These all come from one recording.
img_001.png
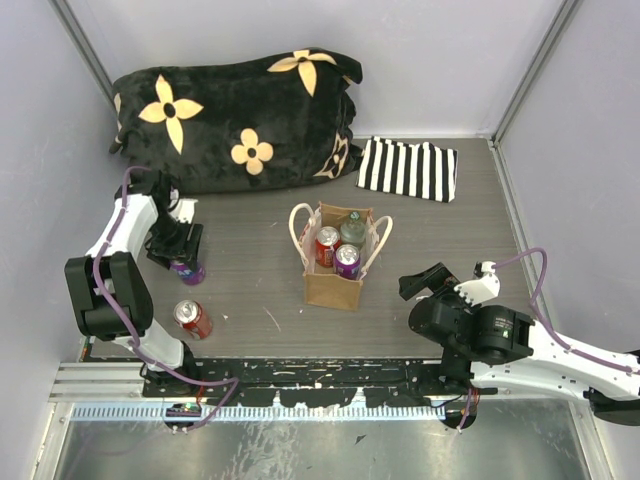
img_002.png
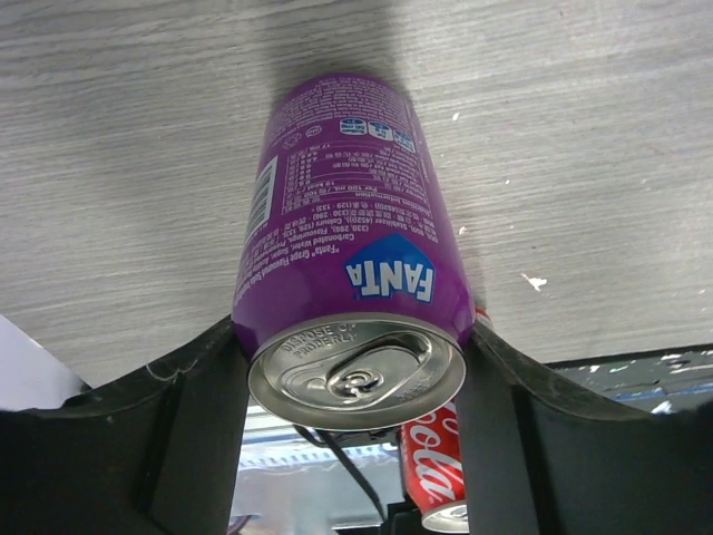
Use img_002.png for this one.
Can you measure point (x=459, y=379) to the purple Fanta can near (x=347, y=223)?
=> approx. 0.05 meters
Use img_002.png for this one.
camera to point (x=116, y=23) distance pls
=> approx. 0.15 meters
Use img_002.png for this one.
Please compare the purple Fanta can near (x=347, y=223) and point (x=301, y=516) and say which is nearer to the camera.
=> the purple Fanta can near (x=347, y=223)
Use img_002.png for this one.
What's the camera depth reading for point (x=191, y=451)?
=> approx. 0.09 meters
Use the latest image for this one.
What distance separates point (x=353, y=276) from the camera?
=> approx. 0.10 meters
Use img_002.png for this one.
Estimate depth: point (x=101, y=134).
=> approx. 0.18 meters
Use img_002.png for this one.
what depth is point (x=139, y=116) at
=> approx. 0.17 meters
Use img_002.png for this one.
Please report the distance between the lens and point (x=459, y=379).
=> approx. 0.11 meters
